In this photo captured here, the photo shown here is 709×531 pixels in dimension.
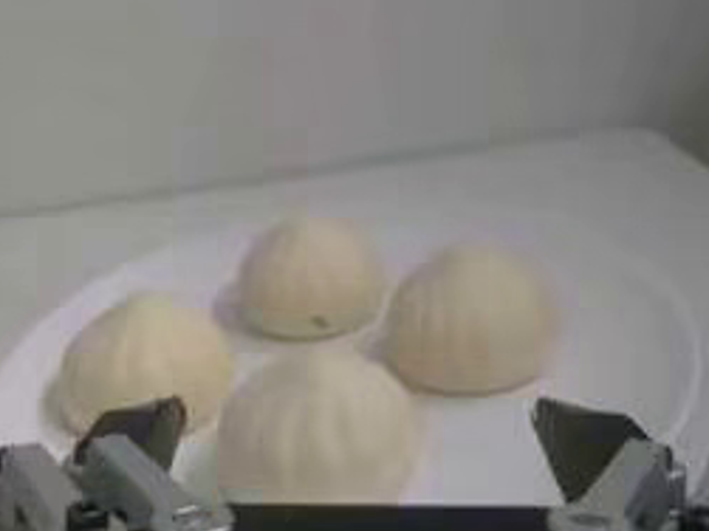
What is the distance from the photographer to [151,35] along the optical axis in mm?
674

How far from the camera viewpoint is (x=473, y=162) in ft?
2.416

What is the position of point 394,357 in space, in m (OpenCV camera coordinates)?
(0.018, 0.043, 0.444)

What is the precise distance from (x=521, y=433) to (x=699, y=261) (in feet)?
0.665

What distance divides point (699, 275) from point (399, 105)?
285 millimetres

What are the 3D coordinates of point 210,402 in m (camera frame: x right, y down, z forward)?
(-0.064, 0.060, 0.415)

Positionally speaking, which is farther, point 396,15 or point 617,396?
point 396,15

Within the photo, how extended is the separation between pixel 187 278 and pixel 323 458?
22.9 centimetres

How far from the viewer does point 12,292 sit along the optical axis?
58.9 cm

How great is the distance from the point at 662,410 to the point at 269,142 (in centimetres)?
41.7

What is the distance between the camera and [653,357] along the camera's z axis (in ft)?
1.433

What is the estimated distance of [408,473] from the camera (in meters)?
0.371

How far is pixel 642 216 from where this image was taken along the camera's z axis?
0.615m

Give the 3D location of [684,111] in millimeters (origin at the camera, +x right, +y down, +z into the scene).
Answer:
(272, -127, 765)

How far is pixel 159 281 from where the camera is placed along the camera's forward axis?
53.5 centimetres

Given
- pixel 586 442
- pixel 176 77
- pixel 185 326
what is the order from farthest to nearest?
pixel 176 77 → pixel 185 326 → pixel 586 442

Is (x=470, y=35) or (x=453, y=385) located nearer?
(x=453, y=385)

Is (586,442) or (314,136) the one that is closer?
(586,442)

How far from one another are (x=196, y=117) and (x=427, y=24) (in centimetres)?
19.2

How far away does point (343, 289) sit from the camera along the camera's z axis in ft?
1.567

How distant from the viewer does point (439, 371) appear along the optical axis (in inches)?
17.02

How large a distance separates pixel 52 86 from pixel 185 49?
0.104m

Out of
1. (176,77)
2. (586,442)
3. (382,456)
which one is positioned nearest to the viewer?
(586,442)
